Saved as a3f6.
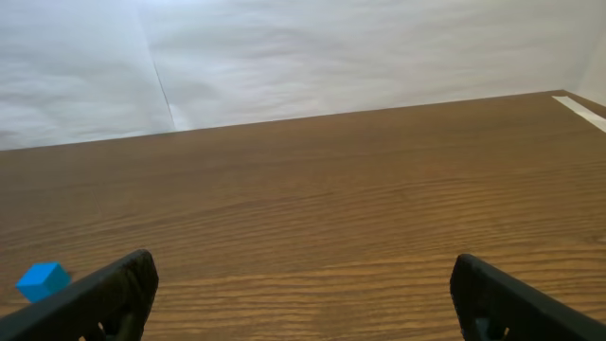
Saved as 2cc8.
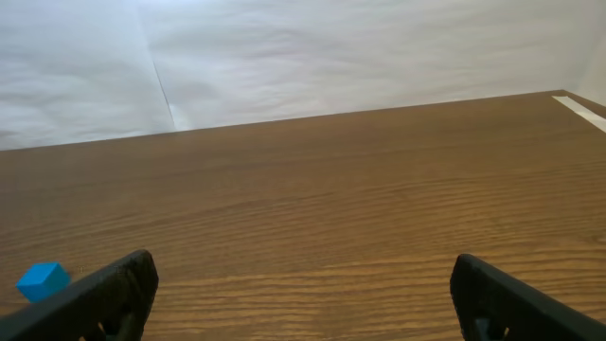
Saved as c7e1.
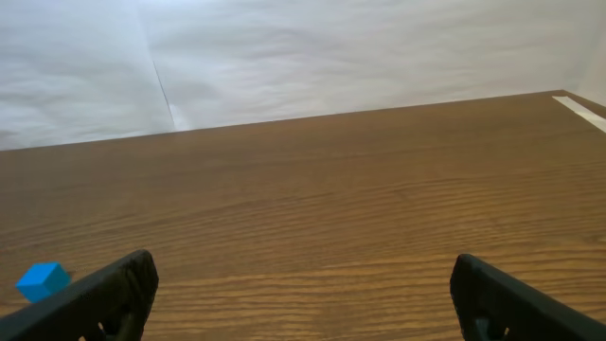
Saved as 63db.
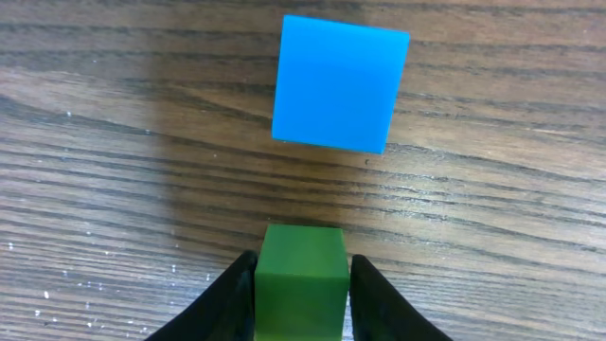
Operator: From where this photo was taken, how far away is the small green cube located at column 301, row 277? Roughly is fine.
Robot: Approx. 8 centimeters
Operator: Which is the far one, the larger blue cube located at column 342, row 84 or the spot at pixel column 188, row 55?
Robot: The spot at pixel column 188, row 55
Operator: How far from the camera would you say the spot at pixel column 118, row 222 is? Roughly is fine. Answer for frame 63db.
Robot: Approx. 11 centimeters
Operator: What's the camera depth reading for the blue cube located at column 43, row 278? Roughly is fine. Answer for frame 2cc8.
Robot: Approx. 30 centimeters
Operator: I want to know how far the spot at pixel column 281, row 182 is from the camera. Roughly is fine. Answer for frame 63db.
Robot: Approx. 10 centimeters
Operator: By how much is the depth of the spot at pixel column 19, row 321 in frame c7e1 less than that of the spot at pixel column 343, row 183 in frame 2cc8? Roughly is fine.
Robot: 37 centimeters
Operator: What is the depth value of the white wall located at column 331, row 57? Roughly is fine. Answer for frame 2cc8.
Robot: Approx. 57 centimeters
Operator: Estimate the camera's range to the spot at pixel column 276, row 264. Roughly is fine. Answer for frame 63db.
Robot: Approx. 8 centimeters
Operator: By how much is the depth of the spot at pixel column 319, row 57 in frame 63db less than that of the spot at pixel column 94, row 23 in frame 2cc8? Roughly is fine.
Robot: 45 centimeters
